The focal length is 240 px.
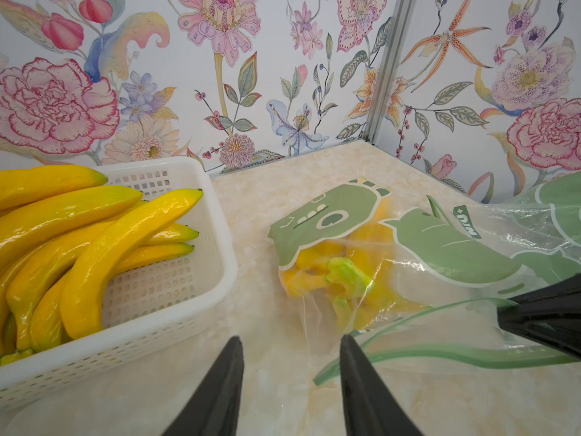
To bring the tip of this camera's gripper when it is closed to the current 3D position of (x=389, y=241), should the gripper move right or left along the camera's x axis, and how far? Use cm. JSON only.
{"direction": "right", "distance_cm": 9.2}

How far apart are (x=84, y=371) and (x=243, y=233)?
24.5 cm

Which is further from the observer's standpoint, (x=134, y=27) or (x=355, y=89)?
(x=355, y=89)

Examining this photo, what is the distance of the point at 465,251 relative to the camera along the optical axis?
0.688ft

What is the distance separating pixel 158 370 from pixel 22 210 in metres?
0.202

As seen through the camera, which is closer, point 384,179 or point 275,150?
point 384,179

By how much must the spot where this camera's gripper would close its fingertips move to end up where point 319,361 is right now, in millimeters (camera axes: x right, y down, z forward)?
(31, 104, 185)

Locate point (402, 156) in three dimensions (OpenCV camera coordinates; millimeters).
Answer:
(349, -182, 756)

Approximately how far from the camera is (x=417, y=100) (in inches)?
26.33

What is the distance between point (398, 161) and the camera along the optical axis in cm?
66.7

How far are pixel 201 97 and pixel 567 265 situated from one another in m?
0.667

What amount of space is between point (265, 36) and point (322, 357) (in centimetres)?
53.6

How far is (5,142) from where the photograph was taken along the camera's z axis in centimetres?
36.2

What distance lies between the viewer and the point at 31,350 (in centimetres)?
23.7

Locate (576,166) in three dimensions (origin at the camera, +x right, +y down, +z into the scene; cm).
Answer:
(55.2, -9.3, 46.3)

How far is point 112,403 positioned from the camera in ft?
0.792

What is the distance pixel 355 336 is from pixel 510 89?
24.65 inches

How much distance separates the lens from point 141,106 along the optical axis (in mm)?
428

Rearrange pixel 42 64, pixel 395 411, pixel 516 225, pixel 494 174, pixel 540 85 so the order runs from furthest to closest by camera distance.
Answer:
pixel 494 174 > pixel 540 85 > pixel 516 225 > pixel 42 64 > pixel 395 411

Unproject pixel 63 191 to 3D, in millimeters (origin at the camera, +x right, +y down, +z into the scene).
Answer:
(-245, -27, 266)

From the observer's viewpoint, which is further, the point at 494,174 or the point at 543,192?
the point at 494,174

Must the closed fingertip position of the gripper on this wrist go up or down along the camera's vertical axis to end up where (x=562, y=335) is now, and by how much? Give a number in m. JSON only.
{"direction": "down", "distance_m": 0.021}

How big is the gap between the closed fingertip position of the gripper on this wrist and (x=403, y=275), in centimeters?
15.0

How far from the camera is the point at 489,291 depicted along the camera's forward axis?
17.8 cm

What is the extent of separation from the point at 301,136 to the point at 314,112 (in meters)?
0.069

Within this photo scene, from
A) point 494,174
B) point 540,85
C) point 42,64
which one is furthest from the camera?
point 494,174

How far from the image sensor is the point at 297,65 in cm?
55.3
